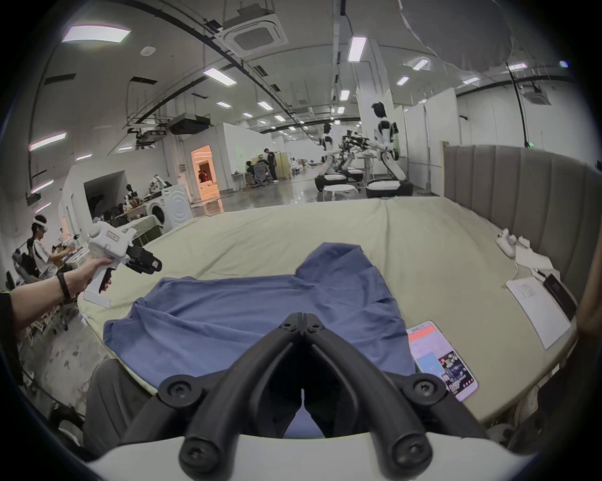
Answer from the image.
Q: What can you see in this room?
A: I can see a bed with a pale green sheet, a blue cloth, a phone, a padded grey headboard, a hand holding a white gripper device, robots, people and ceiling lights.
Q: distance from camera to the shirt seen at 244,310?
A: 0.330 metres
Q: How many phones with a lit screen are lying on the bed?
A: There is one phone with a lit screen on the bed.
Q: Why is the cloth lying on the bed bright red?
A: It's blue, not red.
